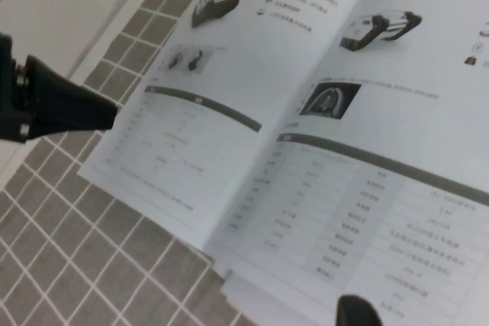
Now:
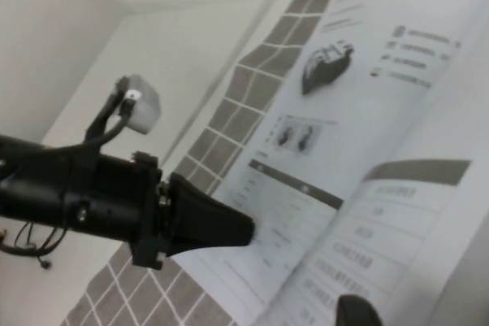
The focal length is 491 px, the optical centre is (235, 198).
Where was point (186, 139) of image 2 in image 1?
[80, 70]
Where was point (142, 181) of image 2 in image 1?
moved
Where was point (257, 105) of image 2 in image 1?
[153, 41]
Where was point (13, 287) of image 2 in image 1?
out of view
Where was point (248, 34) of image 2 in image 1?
out of view
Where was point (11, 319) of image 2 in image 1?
out of view
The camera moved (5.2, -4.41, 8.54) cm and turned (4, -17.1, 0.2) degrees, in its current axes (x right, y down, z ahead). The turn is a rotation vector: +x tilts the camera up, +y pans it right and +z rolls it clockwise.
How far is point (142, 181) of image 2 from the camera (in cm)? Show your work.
Same point in image 1: it moved, so can't triangulate
Depth by eye ≈ 32.6 cm
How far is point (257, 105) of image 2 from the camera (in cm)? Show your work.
Same point in image 1: (153, 41)
Lens distortion: small
Corrected for the turn = (153, 41) rotated by (-4, 17.1, -0.2) degrees = (300, 79)
Parallax in x = 300 - 257 = 43 px
Pixels from centre = 300 - 235 = 65 px
Depth = (focal length × move right - pixels from centre × move ahead) / parallax = (491 × 5.2 - 65 × 8.54) / 43 = (2553.2 - 555.1) / 43 = 1998.1 / 43 = 46.5 cm
